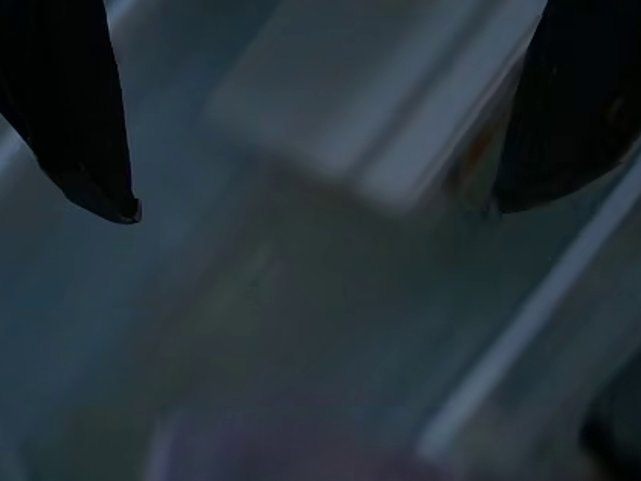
1. Point (x=623, y=77) vs point (x=428, y=185), which is nearer the lens?
Point (x=623, y=77).
2. Which one is farther, camera-wise: point (x=583, y=154) or point (x=370, y=107)?
Point (x=370, y=107).
3. Tell me the distance from the viewpoint to point (x=383, y=133). Answer in centimeters.
Approximately 40.0 cm.
4. What depth does the camera see point (x=11, y=100) at (centimeters)?
Approximately 7.4 cm.
